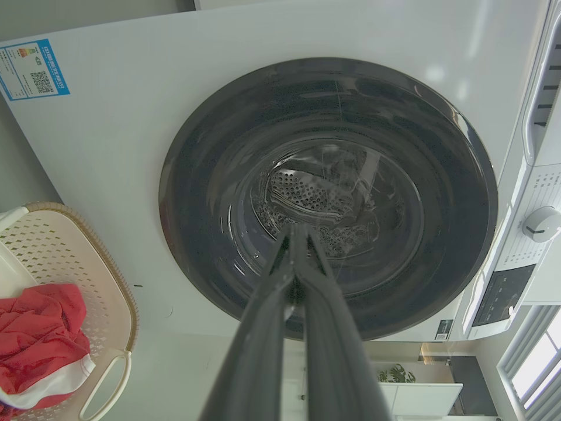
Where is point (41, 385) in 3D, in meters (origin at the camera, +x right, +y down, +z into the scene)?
(-0.333, 0.243, 0.378)

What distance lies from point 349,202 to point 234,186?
0.588 feet

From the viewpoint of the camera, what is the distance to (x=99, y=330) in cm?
47.8

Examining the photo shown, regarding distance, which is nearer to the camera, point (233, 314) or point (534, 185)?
point (534, 185)

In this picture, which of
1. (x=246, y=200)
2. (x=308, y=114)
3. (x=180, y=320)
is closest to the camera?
(x=308, y=114)

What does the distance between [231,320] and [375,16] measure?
1.806 feet

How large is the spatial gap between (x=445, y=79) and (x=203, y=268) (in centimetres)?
42.9

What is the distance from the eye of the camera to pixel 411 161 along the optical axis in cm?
35.3

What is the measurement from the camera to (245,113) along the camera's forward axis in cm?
34.5

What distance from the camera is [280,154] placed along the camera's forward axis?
0.387 metres

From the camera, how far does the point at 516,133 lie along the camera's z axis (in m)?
0.351

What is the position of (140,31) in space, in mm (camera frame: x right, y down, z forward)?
(-164, -211, 341)

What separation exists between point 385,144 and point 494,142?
139 millimetres

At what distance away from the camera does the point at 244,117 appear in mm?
347

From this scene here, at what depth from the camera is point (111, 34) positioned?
346mm

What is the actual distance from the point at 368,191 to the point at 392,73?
0.521 ft

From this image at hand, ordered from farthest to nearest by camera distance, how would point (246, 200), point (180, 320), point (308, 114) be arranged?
point (180, 320) → point (246, 200) → point (308, 114)

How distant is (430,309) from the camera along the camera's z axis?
0.452 meters

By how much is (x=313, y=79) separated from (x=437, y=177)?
19.5 centimetres

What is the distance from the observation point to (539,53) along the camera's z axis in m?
0.300

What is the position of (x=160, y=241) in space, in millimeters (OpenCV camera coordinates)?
(-203, 54, 491)

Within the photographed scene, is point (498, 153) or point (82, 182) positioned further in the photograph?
point (82, 182)
